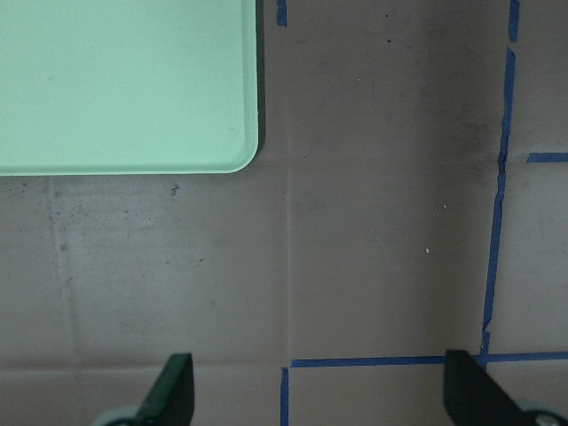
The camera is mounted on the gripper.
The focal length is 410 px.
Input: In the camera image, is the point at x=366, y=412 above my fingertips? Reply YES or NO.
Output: NO.
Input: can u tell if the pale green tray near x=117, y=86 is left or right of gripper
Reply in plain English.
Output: For the pale green tray near x=117, y=86, it's left.
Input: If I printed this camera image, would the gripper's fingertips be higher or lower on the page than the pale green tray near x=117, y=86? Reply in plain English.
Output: The gripper's fingertips are lower in the camera image.
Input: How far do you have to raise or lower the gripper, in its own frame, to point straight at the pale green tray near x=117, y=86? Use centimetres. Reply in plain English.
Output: It's 15.8 cm up.
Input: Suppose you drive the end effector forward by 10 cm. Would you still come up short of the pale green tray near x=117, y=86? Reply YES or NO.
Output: YES
